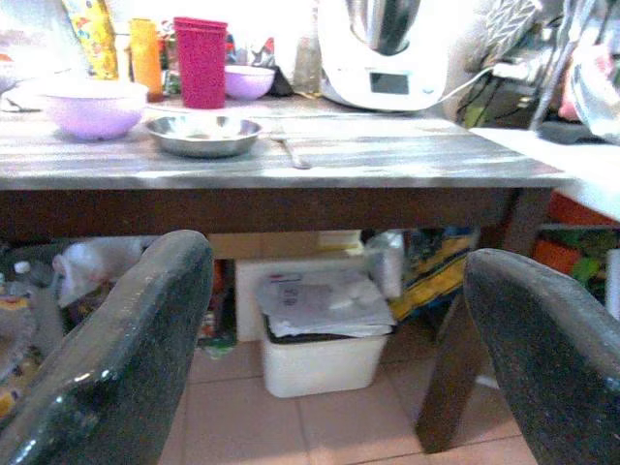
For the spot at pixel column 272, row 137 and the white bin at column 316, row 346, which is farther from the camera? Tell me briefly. Looks like the white bin at column 316, row 346.
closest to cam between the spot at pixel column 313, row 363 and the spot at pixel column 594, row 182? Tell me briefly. The spot at pixel column 594, row 182 is nearer.
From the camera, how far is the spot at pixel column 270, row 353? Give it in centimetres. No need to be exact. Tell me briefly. About 93 cm.
